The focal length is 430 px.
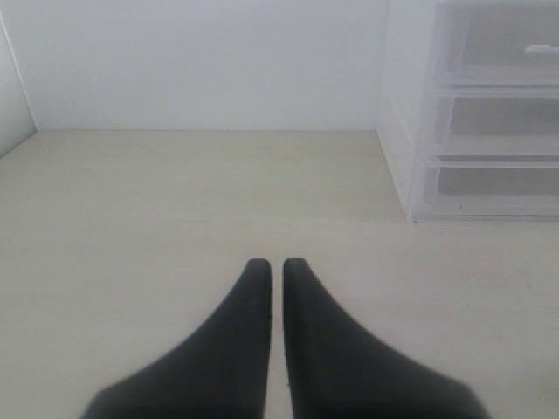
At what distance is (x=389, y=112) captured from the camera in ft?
1.892

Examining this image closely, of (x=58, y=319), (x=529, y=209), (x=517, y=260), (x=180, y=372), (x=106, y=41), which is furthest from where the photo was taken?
(x=106, y=41)

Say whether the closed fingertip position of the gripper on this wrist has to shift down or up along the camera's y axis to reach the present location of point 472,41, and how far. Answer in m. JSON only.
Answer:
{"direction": "up", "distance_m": 0.163}

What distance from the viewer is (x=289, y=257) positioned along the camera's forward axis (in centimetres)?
42.4

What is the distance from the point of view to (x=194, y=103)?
0.683 m

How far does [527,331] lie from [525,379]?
0.048 m

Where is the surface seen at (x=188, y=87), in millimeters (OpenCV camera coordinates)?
(-139, -159, 670)

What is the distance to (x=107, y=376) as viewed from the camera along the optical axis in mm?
314

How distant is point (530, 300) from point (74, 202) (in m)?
0.492

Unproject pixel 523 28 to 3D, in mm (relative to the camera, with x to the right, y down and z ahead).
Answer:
(209, -138, 369)

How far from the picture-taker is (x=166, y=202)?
518 mm

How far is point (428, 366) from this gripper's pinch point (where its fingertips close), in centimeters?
24.2

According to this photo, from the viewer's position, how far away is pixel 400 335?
1.111ft

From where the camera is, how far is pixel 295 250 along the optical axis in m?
0.432

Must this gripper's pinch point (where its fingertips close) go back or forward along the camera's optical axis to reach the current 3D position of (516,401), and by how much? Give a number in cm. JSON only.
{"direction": "forward", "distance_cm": 16.9}

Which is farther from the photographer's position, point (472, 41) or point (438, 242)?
point (438, 242)

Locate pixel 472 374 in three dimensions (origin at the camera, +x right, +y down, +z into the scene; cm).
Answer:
(13.8, 13.0, 30.8)

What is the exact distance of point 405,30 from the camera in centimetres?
48.8

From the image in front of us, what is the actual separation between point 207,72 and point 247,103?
7.6cm

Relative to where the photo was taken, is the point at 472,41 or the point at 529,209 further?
the point at 529,209

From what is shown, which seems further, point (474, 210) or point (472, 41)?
point (474, 210)

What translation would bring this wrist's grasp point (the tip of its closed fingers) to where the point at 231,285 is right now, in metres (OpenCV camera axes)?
(-0.044, 0.055, 0.273)

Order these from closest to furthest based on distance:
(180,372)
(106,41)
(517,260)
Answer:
1. (180,372)
2. (517,260)
3. (106,41)

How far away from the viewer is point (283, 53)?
24.86 inches

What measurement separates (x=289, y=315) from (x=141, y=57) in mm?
635

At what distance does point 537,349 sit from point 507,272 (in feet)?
0.283

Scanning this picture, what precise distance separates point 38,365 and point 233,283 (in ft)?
0.529
